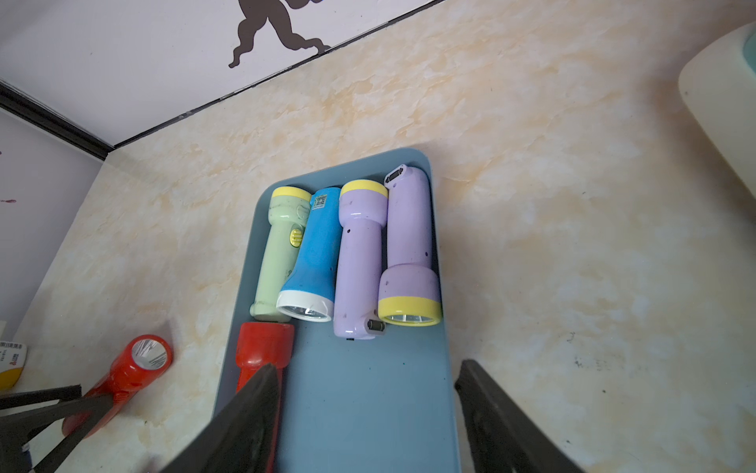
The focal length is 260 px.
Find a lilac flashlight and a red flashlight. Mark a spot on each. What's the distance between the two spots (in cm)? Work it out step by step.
Lilac flashlight: pixel (363, 202), depth ≈ 22.6 cm
Red flashlight: pixel (143, 362), depth ≈ 27.9 cm
Difference in the image plane ≈ 27.8 cm
Depth difference = 27.9 - 22.6 = 5.3 cm
Total distance = √(difference in the image plane² + depth difference²) = √(27.8² + 5.3²) = 28.3 cm
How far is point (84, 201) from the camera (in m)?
0.630
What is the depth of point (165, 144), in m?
0.562
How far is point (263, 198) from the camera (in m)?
0.289
